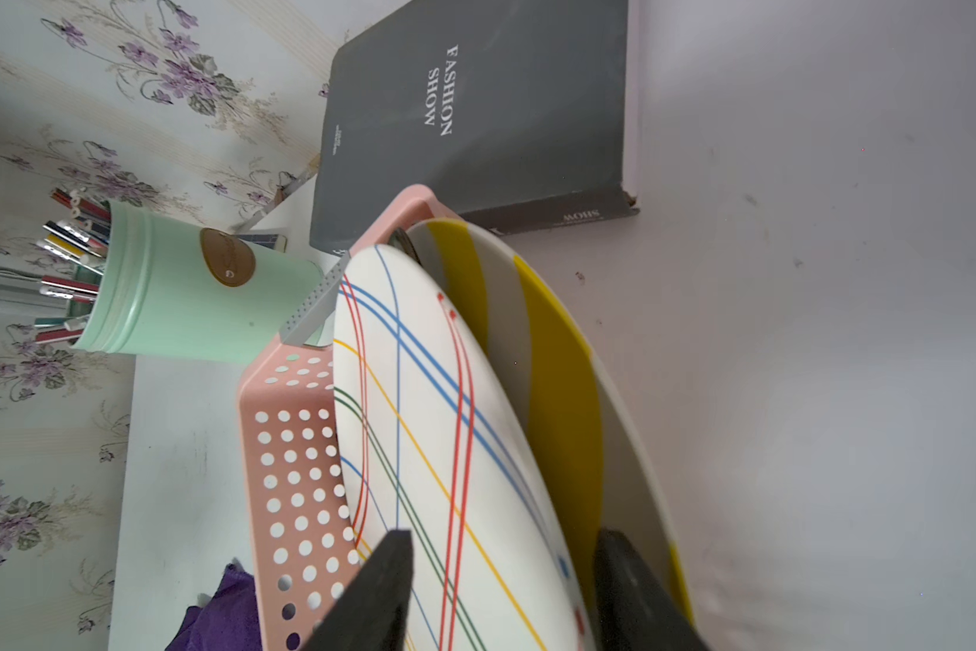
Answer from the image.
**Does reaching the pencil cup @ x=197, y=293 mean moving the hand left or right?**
Left.

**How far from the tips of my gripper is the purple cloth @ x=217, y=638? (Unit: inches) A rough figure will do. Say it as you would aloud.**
Sixteen inches.

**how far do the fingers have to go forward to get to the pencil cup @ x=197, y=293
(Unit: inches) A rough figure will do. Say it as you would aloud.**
Eight inches.

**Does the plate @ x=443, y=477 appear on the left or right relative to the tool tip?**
Left.

